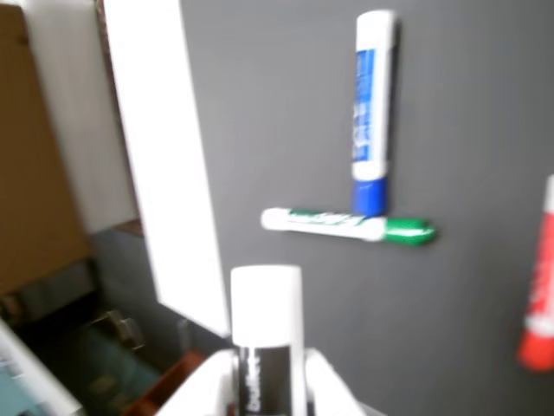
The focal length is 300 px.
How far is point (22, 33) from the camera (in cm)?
48.4
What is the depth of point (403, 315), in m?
0.239
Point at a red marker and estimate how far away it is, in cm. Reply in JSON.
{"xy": [542, 304], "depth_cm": 15.5}
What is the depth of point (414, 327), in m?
0.236
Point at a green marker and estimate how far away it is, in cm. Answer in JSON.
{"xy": [345, 225], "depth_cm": 22.6}
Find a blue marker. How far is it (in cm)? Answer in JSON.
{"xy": [373, 129], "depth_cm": 19.6}
